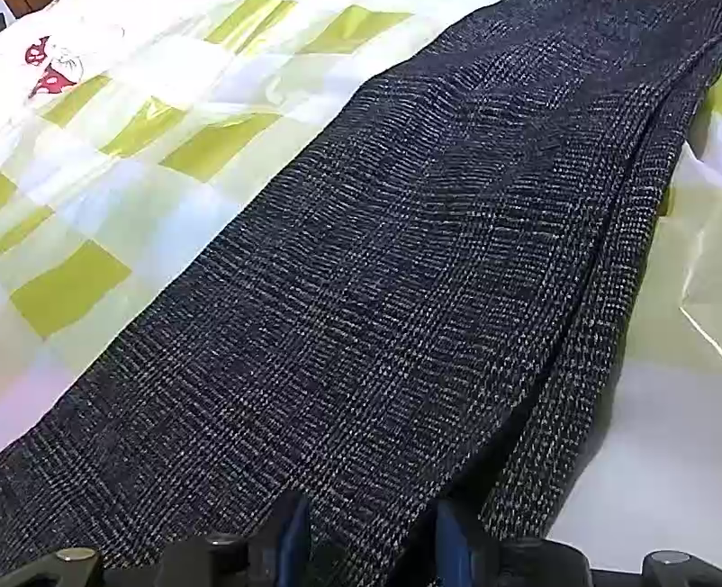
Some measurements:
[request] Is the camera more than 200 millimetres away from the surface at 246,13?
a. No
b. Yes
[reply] b
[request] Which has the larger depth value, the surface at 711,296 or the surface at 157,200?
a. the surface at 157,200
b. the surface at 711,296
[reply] a
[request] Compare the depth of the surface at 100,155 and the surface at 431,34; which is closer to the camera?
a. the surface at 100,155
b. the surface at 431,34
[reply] b
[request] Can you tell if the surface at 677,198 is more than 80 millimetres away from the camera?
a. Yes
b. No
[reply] a
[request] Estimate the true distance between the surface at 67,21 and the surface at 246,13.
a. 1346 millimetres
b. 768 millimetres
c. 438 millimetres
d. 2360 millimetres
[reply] c
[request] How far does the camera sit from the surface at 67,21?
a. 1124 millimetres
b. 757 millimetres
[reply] b
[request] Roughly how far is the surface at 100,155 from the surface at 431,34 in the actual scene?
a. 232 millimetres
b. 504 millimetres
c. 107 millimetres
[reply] a
